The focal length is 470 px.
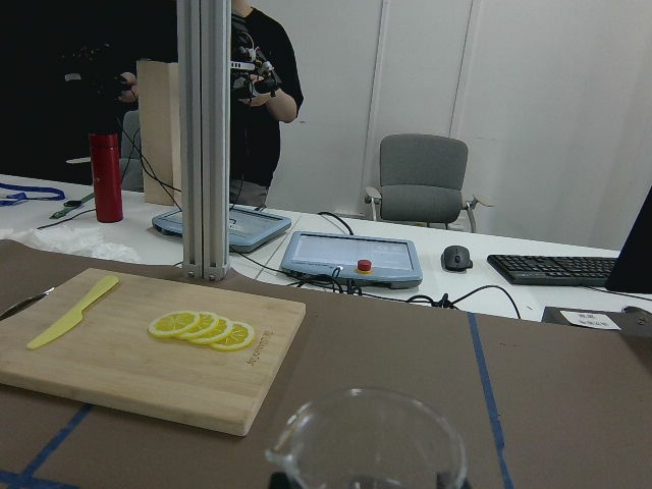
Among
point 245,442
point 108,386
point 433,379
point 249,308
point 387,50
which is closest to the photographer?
point 245,442

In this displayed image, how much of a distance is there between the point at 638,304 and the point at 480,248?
0.374 metres

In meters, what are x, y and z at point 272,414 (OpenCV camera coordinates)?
(-0.054, 0.170, 0.466)

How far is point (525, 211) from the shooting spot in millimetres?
2550

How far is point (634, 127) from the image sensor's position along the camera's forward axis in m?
2.324

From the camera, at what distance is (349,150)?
8.364ft

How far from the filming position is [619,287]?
723mm

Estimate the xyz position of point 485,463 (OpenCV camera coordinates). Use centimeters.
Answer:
(14.4, 20.1, 43.0)

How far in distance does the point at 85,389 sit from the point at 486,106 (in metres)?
2.342

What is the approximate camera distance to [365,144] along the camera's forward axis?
2527 millimetres

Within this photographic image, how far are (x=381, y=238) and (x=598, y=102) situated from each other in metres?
1.793

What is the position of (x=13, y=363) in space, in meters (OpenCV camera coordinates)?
(-0.320, 0.123, 0.479)

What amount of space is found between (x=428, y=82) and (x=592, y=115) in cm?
82.7

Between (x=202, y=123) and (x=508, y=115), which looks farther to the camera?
(x=508, y=115)

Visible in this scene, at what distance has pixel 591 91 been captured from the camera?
2295 millimetres

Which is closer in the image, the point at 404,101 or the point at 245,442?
the point at 245,442

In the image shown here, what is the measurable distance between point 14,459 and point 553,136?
8.375 ft

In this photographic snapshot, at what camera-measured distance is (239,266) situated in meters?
1.015

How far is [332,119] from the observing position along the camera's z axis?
8.216 feet

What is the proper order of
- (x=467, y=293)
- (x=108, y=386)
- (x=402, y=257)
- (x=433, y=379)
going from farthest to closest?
(x=402, y=257) > (x=467, y=293) > (x=433, y=379) > (x=108, y=386)

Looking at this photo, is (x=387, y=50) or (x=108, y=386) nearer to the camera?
(x=108, y=386)

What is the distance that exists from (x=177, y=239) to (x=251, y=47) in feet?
1.820

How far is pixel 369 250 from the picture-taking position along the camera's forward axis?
3.582 ft
